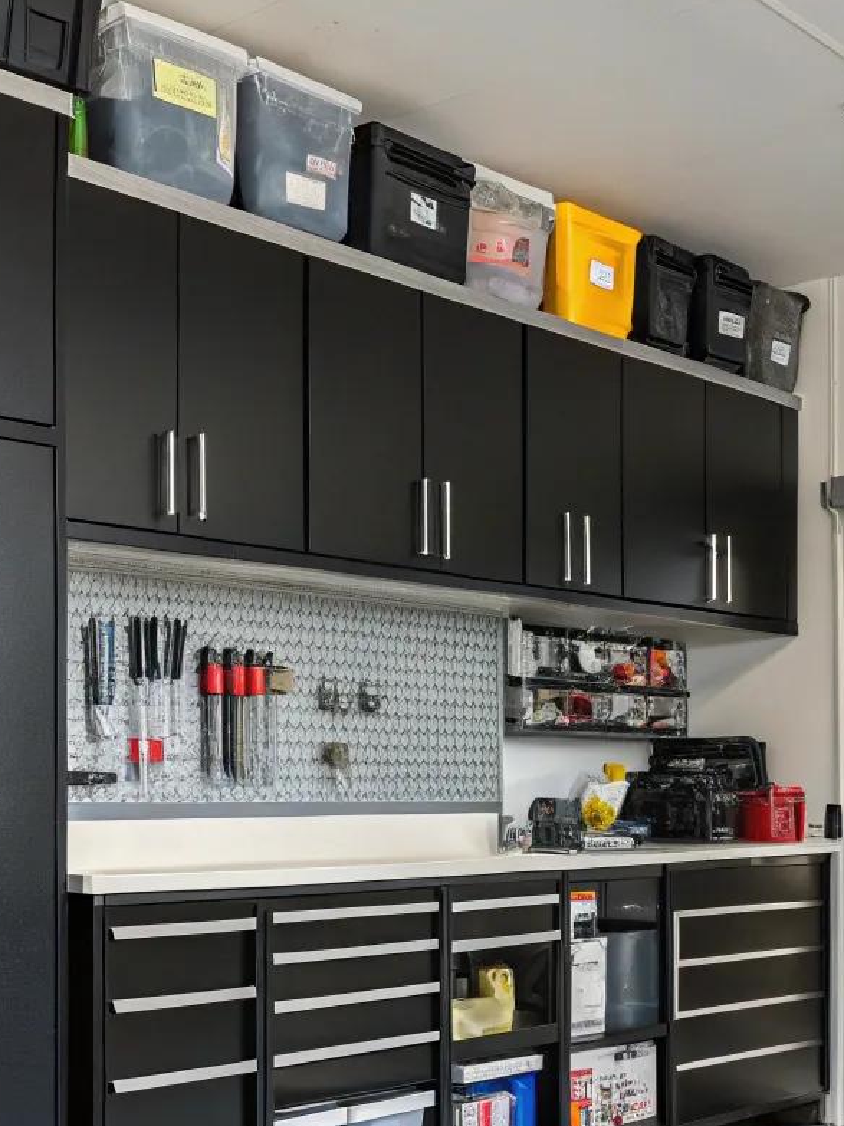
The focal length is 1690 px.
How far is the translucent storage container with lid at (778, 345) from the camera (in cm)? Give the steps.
Endpoints: (782, 289), (767, 386)
Physical size ≈ 33.8 cm
Apparent size = √((782 − 767)² + (386 − 289)²) = 98 px
Distance from the camera = focal length × physical size / apparent size = 1690 × 33.8 / 98 = 582.9 cm
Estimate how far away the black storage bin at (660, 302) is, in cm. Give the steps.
Endpoints: (668, 241), (660, 349)
Physical size ≈ 34.8 cm
Apparent size = √((668 − 660)² + (349 − 241)²) = 108 px
Distance from the camera = focal length × physical size / apparent size = 1690 × 34.8 / 108 = 544.6 cm
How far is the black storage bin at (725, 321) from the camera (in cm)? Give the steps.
Endpoints: (725, 259), (716, 366)
Physical size ≈ 35.4 cm
Apparent size = √((725 − 716)² + (366 − 259)²) = 107 px
Distance from the camera = focal length × physical size / apparent size = 1690 × 35.4 / 107 = 559.1 cm
